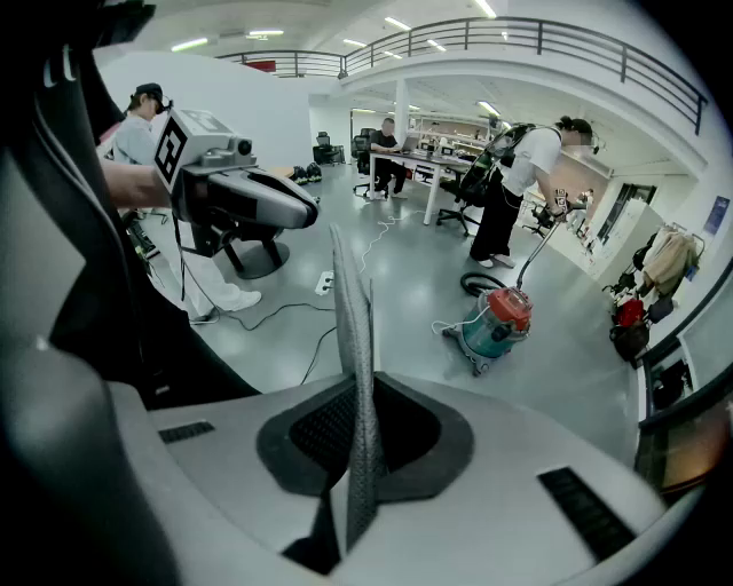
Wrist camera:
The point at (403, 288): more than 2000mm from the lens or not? no
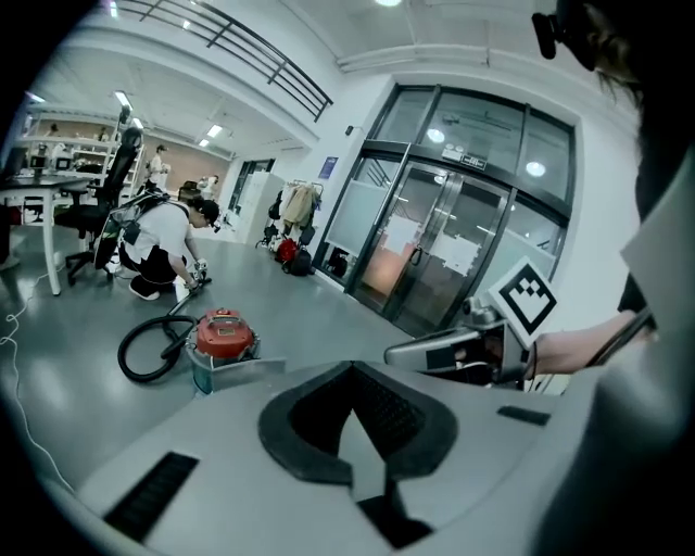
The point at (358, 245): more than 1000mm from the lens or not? yes
